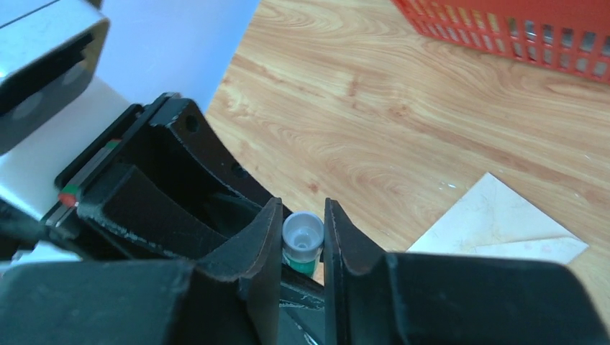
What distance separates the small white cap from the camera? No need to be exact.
The camera is 5 inches from the small white cap.
